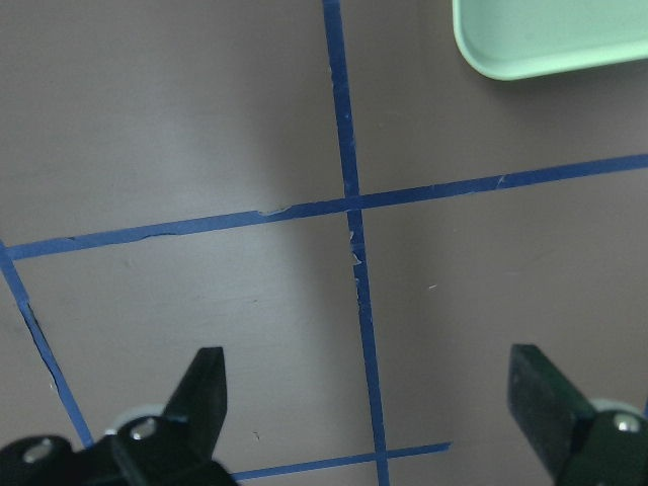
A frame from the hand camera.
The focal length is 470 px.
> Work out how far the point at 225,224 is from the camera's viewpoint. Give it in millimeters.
Approximately 318 mm.
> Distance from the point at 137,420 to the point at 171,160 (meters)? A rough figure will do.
Approximately 0.22 m.
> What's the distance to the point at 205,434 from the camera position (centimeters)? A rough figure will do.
Approximately 12 cm.
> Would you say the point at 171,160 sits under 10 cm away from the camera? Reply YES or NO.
NO.
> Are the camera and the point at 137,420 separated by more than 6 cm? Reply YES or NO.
YES.
